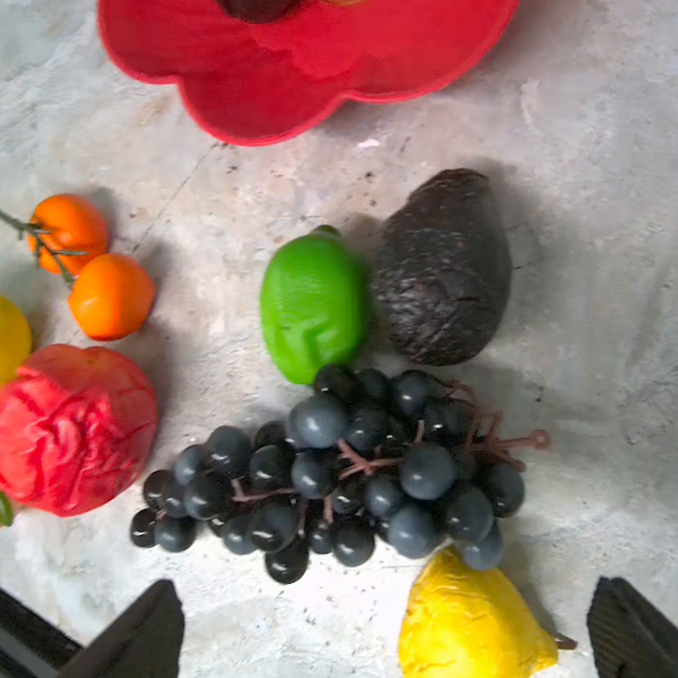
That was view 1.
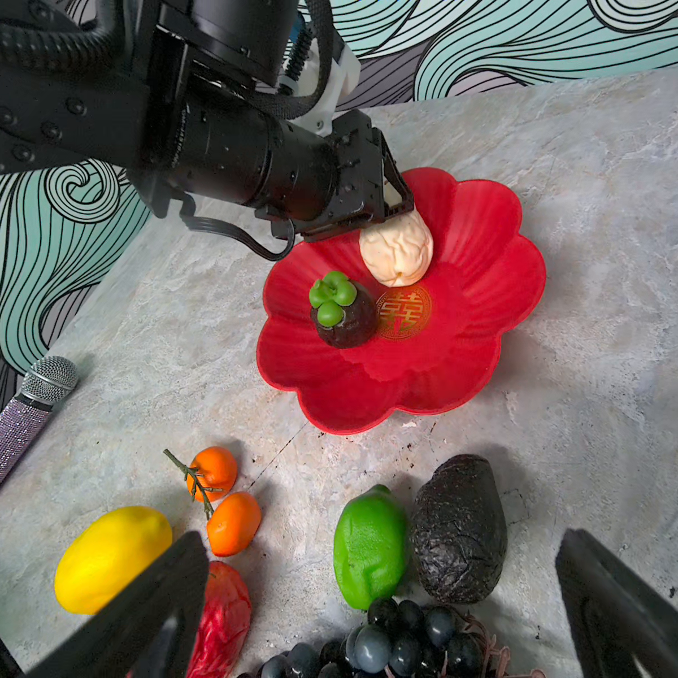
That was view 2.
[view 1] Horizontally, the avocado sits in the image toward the right.
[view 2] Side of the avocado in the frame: right.
